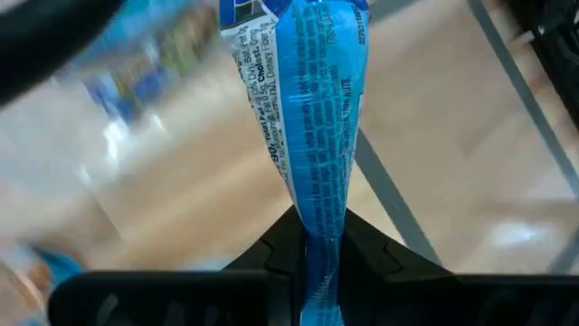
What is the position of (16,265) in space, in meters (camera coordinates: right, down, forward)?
(-0.187, 0.068, 0.197)

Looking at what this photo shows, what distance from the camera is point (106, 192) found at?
0.220 metres

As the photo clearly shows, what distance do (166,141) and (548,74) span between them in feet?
1.716

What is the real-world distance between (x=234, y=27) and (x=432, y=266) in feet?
0.228

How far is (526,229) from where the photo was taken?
367mm

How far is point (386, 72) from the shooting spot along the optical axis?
0.326 m

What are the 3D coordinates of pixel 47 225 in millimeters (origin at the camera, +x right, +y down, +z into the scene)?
(-173, 43, 206)

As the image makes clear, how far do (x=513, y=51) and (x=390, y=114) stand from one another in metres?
0.244

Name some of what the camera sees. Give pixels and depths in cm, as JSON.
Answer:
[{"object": "light blue bar", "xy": [312, 128], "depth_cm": 7.0}]

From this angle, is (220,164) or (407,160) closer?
(220,164)

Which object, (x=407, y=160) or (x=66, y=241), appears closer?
(x=66, y=241)

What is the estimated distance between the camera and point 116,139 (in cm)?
22.7

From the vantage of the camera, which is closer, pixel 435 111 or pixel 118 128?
pixel 118 128

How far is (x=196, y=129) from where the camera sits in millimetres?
249

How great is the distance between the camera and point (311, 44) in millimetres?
63

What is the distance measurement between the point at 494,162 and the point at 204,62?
1.177ft

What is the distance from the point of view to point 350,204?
0.288 m

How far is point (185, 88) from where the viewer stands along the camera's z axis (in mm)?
250
